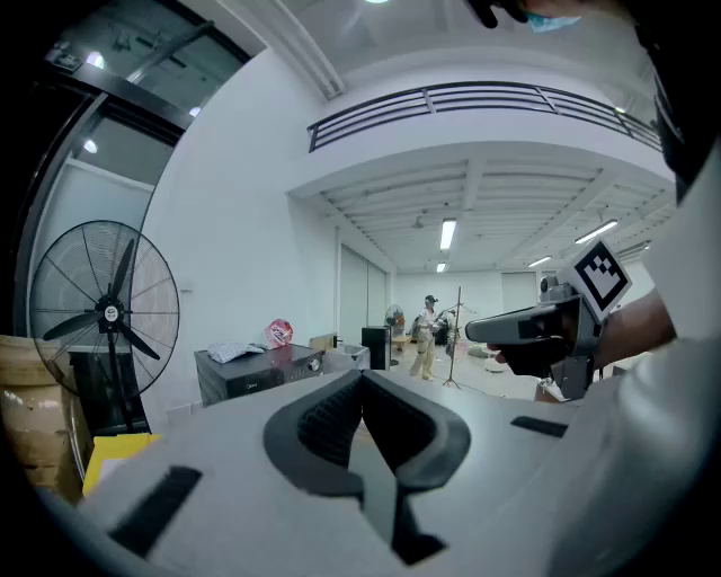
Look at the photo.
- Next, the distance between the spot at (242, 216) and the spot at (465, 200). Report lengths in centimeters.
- about 257.2 centimeters
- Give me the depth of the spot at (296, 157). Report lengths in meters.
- about 1.837 meters
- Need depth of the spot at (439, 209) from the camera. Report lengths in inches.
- about 95.2 inches
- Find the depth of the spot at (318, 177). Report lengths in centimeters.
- about 155.0 centimeters
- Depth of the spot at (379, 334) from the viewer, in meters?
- about 2.689 meters
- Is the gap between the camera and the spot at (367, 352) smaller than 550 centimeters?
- yes
